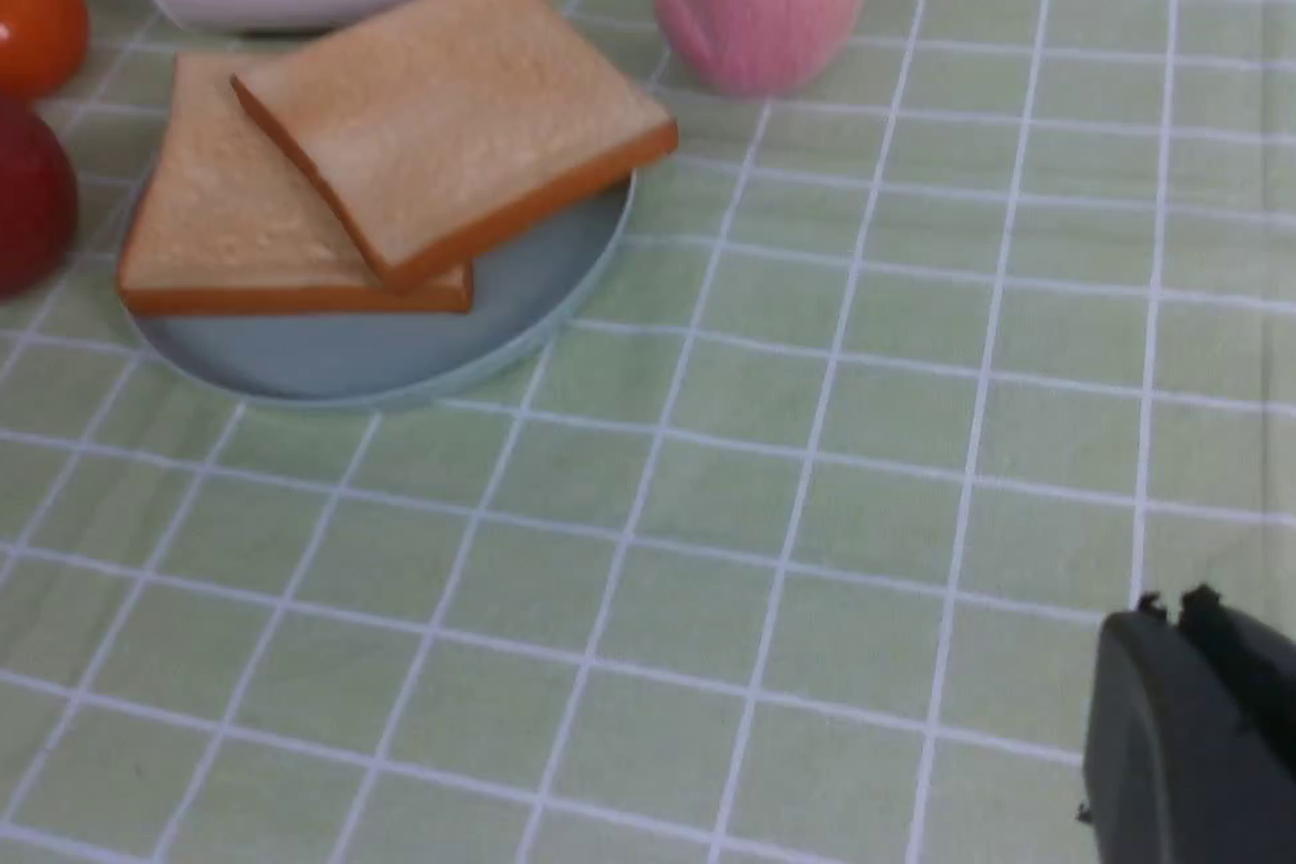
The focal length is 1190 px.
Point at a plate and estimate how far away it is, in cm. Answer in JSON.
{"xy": [388, 360], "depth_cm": 41.4}
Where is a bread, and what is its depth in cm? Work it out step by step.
Location: (452, 114)
Endpoints: (314, 185), (591, 47)
Apparent size = √((591 − 314)² + (185 − 47)²) = 309 px
Physical size ≈ 11.1 cm
Distance from the camera = focal length × physical size ÷ apparent size = 1190 × 11.1 ÷ 309 = 42.7 cm
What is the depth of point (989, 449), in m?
0.363
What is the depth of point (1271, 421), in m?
0.355
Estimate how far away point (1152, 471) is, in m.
0.351
